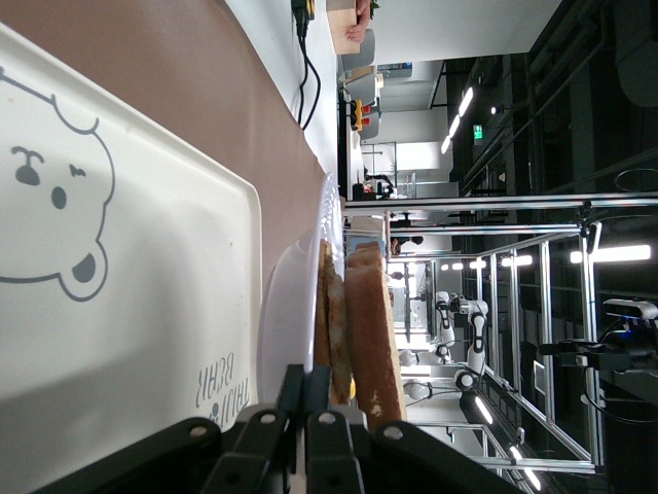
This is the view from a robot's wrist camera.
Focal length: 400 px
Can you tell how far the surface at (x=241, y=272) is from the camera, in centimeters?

43.6 cm

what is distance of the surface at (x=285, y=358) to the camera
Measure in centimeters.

15.8 cm

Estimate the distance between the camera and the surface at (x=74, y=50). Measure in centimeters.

20.8 cm

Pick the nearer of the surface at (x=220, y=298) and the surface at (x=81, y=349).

the surface at (x=81, y=349)

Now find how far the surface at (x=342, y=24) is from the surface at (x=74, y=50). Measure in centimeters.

131.2 cm

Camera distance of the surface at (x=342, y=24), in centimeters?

133.0 cm

